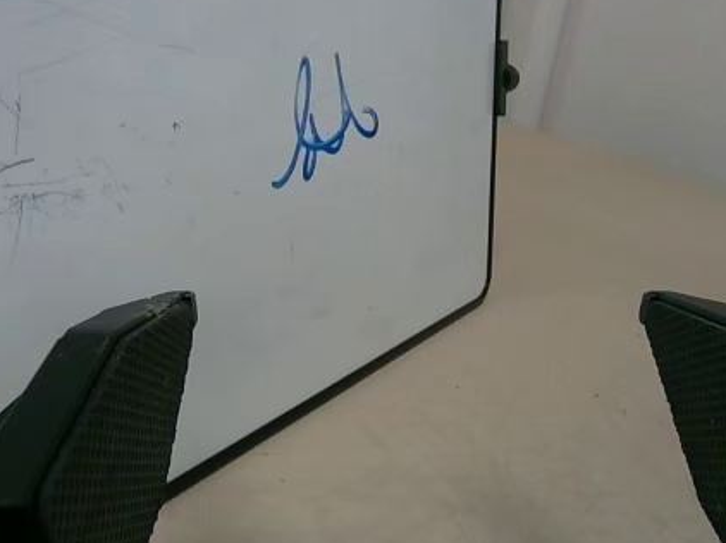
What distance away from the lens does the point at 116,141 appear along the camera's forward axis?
0.476 feet

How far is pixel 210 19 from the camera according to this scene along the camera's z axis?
162mm

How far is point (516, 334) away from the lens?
29.9 centimetres

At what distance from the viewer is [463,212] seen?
295 mm

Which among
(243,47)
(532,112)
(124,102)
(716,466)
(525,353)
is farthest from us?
(532,112)

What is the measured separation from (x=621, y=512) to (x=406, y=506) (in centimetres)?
6.4

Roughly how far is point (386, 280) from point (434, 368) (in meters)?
0.042

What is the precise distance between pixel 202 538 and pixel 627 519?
0.119 m

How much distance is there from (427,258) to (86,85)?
16.3cm

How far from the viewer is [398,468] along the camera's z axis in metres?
0.206

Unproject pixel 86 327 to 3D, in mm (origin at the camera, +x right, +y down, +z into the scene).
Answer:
(-33, 7, 81)

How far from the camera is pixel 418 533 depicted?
183 mm

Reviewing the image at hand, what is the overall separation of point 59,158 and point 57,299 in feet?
0.095

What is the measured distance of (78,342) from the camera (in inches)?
3.04

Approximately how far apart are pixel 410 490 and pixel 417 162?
0.119 m

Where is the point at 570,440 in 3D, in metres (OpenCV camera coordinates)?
(0.070, 0.057, 0.232)

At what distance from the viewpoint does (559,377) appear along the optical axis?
0.270 metres

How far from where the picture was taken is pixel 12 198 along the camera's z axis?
129mm

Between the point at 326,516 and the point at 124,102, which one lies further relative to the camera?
the point at 326,516

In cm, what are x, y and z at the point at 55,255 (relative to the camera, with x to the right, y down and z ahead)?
(-6.3, -0.3, 13.7)

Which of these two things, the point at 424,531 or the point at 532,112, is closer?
the point at 424,531

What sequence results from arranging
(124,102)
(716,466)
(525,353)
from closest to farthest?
(716,466) → (124,102) → (525,353)

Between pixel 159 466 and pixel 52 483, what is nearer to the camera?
pixel 52 483
